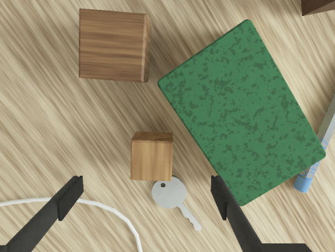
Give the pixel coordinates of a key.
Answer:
(173,197)

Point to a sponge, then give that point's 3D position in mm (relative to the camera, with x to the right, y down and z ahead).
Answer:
(242, 113), at (45, -7, 139)

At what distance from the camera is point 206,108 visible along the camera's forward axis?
0.454 ft

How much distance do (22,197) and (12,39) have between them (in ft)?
0.410

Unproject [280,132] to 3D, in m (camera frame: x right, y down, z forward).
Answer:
(0.070, 0.004, 0.141)

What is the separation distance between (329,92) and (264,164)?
0.281ft

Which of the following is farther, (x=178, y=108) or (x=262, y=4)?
(x=262, y=4)

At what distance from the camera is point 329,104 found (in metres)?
0.172

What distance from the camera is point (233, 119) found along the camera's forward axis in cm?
14.0

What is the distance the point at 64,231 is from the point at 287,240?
0.633 ft

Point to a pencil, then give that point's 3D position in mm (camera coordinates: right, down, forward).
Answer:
(324, 138), at (118, 10, 172)

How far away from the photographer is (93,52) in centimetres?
13.3

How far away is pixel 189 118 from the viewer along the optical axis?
0.458 feet

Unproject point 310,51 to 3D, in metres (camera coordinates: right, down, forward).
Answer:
(0.105, -0.055, 0.169)

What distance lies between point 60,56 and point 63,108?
0.126ft

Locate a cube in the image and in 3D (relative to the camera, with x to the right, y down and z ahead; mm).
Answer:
[151, 156], at (-10, 20, 155)

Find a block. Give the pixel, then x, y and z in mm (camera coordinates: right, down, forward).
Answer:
(114,45), at (-31, -46, 132)

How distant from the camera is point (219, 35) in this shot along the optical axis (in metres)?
0.167

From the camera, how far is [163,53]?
0.170 m

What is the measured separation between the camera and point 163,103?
17.7cm

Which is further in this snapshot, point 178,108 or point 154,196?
point 154,196
